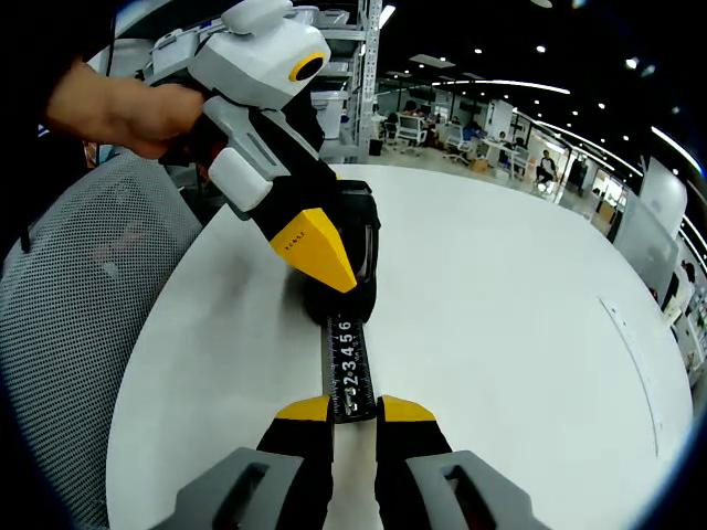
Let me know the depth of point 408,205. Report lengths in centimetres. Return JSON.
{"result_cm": 33.4}
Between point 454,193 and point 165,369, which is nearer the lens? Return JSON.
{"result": "point 165,369"}
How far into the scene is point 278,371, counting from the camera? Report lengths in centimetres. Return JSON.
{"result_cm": 13.7}
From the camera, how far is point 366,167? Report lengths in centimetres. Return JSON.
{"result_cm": 50.6}
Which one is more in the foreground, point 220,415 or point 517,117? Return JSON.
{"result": "point 220,415"}
